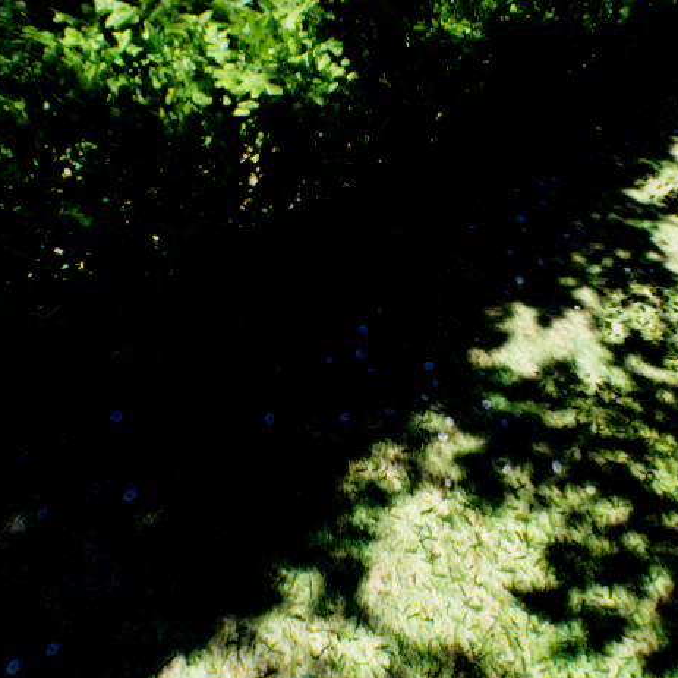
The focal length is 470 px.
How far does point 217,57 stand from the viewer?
7.14ft

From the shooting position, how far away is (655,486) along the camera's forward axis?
3.70m

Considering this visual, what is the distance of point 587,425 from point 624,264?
8.50ft

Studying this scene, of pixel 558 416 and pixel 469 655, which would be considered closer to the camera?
pixel 469 655

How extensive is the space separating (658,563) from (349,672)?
2.46m

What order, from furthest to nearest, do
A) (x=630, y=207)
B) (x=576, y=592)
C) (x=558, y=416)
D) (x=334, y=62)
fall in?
(x=630, y=207)
(x=558, y=416)
(x=576, y=592)
(x=334, y=62)

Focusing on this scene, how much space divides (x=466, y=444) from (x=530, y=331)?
1519mm

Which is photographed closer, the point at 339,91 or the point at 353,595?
the point at 339,91

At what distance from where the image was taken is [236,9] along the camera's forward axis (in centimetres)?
246

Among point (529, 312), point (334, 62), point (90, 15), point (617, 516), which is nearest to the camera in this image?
point (90, 15)

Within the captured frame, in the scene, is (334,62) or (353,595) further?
(353,595)

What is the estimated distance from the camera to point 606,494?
3636mm

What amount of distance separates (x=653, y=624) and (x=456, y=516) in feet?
5.11

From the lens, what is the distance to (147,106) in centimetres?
206

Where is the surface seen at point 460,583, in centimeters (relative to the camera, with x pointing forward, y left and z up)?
(316, -84, -164)

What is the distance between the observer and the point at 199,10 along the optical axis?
98.7 inches

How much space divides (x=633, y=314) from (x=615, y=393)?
4.22 ft

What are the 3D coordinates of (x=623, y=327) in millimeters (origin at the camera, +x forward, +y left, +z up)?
(4751, -3096, 127)

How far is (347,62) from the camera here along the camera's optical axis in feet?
8.33

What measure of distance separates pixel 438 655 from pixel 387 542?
27.6 inches

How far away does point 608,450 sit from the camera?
391 centimetres

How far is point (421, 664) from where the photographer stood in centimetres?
289

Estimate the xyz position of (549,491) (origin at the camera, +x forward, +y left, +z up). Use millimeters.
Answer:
(3617, -1696, -1207)
